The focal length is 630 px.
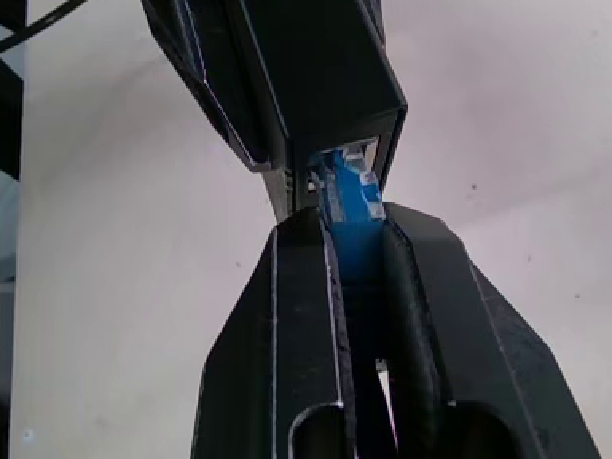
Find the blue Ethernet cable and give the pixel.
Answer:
(354,214)

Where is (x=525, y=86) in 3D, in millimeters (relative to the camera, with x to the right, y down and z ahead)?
(80, -52, 228)

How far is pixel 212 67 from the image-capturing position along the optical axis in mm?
101

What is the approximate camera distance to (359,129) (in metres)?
0.096

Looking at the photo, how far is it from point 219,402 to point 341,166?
0.151 feet

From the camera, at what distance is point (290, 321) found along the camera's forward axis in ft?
0.220

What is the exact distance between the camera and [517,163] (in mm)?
217

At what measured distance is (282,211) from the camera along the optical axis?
0.113 metres

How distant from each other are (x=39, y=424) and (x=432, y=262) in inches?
7.28

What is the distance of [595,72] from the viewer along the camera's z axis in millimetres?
223

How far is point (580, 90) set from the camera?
0.726ft

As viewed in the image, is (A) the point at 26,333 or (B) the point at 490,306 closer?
(B) the point at 490,306

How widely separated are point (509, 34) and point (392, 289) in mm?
195

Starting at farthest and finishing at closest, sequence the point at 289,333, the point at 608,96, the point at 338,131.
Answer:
the point at 608,96 > the point at 338,131 > the point at 289,333

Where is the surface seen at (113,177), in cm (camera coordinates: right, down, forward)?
(-7.8, -2.1, 25.2)

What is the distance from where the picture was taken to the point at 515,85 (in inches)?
9.04

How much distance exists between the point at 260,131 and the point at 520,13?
180 millimetres
